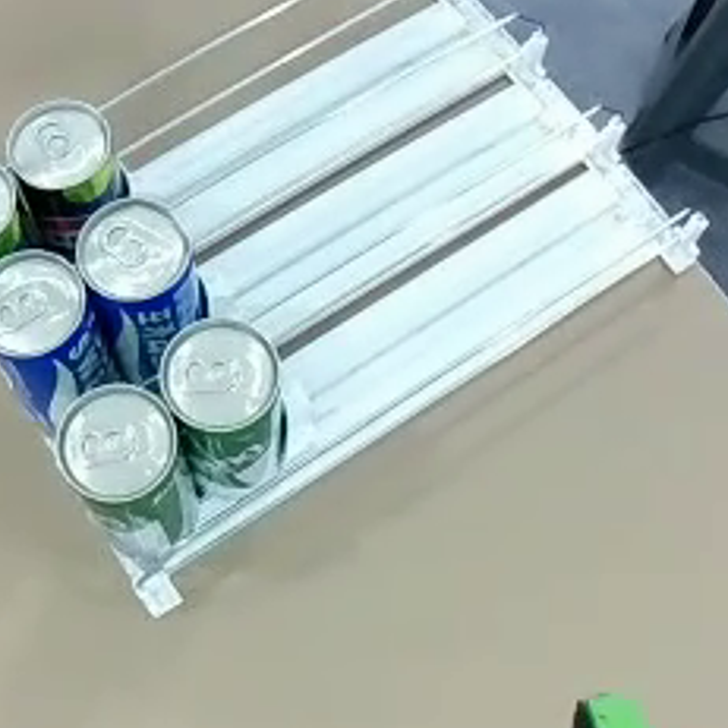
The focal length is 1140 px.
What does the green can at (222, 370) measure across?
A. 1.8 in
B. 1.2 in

A.

